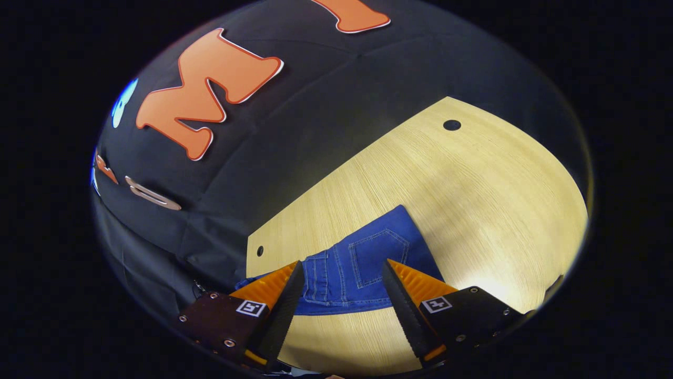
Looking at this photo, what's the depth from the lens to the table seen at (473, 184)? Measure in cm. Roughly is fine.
roughly 26 cm
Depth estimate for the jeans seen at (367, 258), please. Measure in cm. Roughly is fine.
roughly 31 cm
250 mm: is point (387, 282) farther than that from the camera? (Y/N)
N
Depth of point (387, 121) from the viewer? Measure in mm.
roughly 449 mm
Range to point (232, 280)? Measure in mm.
roughly 719 mm
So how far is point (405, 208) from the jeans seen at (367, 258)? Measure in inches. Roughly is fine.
roughly 6 in
